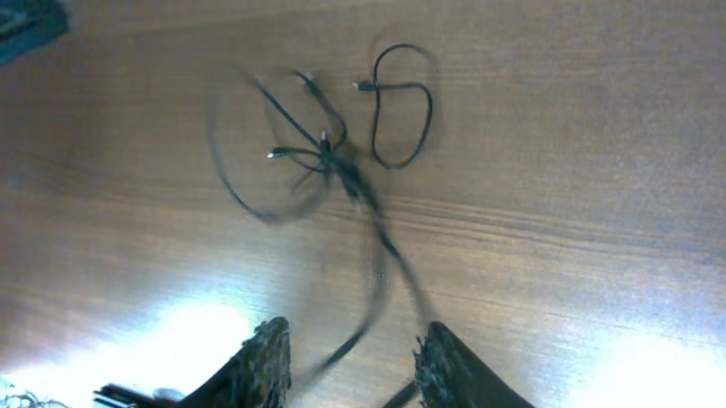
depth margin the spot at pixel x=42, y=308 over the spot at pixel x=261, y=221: 6.7in
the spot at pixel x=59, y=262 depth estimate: 26.0in
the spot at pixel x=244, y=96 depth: 20.3in
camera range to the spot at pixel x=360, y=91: 17.9in
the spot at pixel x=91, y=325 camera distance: 24.8in
